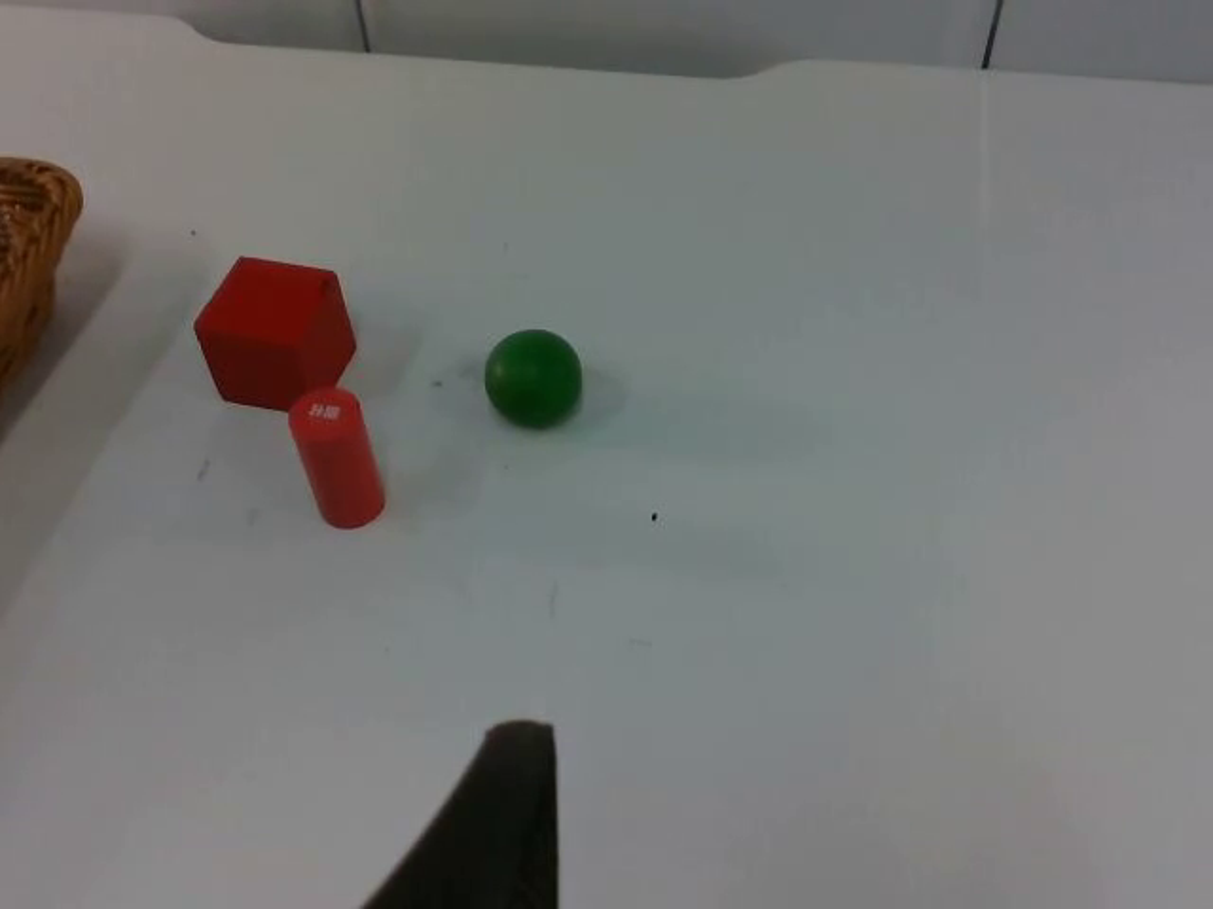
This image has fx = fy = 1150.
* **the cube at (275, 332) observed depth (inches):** 19.9
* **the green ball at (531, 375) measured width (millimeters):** 44
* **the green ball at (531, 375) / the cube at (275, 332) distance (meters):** 0.113
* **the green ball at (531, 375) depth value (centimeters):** 50.7
